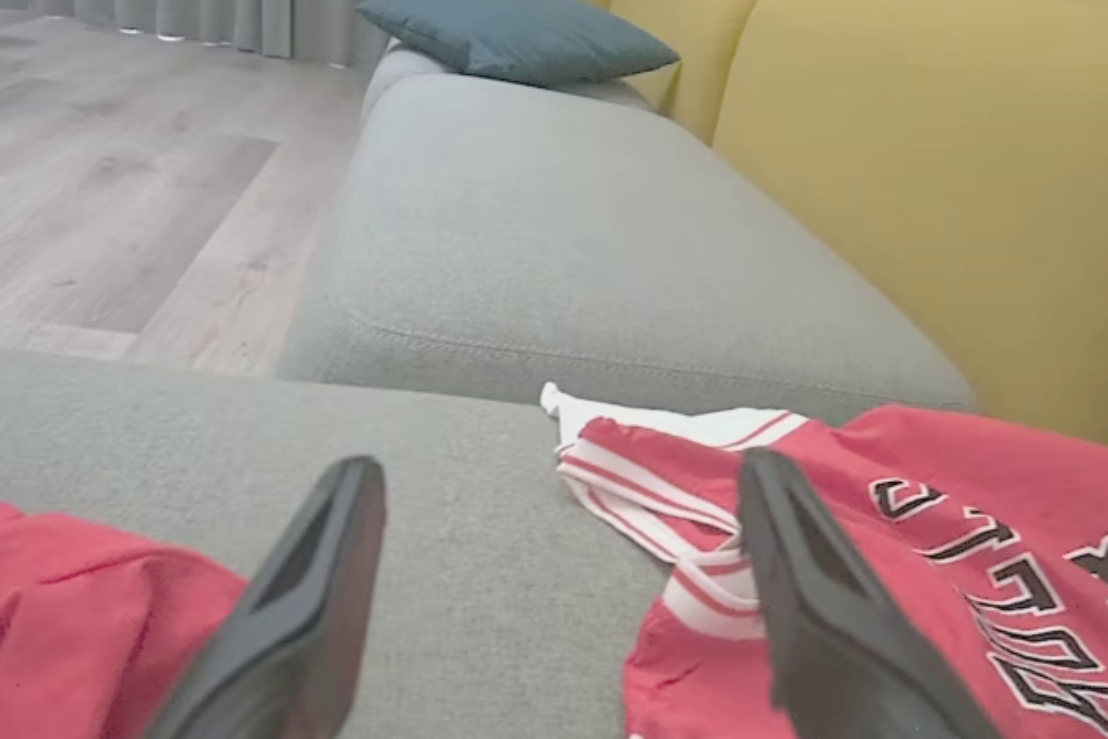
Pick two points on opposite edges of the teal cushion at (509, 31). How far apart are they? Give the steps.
Real size ≈ 64.3 cm
Endpoints: (361, 7), (676, 60)
Apparent size = √((676 - 361)² + (60 - 7)²) = 319 px
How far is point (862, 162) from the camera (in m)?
1.078
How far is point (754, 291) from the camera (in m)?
0.758
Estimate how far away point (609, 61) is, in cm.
172.0
